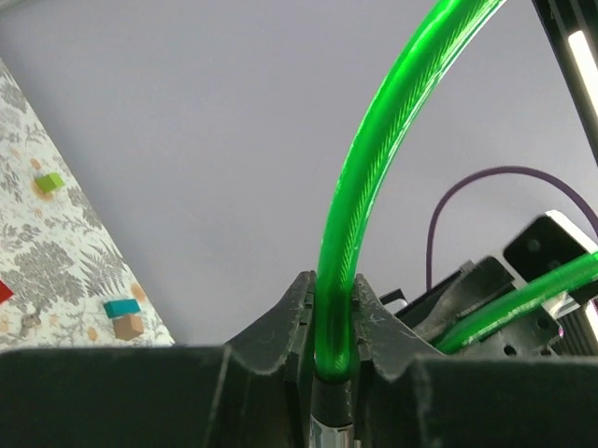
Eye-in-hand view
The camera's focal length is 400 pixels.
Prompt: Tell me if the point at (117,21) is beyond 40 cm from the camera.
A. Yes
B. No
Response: A

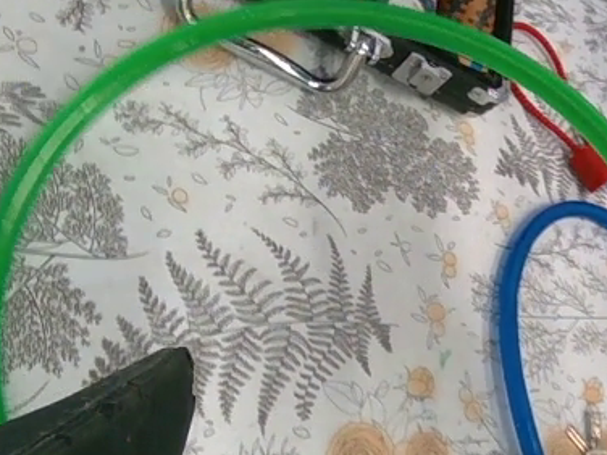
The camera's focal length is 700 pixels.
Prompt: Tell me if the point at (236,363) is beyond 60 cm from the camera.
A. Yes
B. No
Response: B

